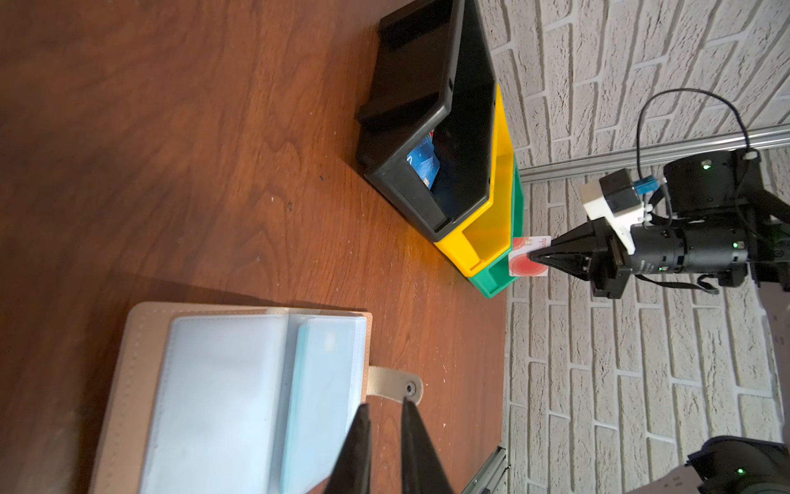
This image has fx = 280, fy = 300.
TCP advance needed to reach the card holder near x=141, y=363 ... 1.6 centimetres
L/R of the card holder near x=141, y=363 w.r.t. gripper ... left
